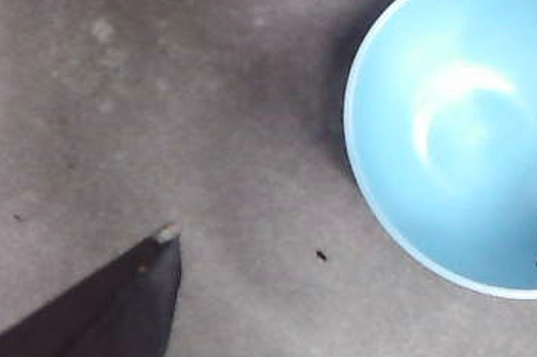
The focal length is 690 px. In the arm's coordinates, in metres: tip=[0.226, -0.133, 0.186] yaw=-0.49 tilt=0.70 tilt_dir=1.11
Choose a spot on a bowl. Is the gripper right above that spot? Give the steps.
Bowl: at (521, 125)
Where the gripper would land: (375, 292)
Error right in the picture ~ 0.064 m
Error up in the picture ~ 0.069 m
Picture right, in the arm's axes = (cos(yaw), sin(yaw)) = (cos(-0.49), sin(-0.49)) = (0.882, -0.471)
Picture up, in the arm's axes = (-sin(yaw), cos(yaw)) = (0.471, 0.882)
Move = error right * picture right + error up * picture up = 0.064 * (0.882, -0.471) + 0.069 * (0.471, 0.882) = (0.089, 0.031) m
Target = tip + move = (0.226, -0.133) + (0.089, 0.031) = (0.315, -0.102) m
Distance to move = sqrt(0.089**2 + 0.031**2) = 0.094 m
Lined up (within 0.02 m)? 0.094 >= 0.02, so no
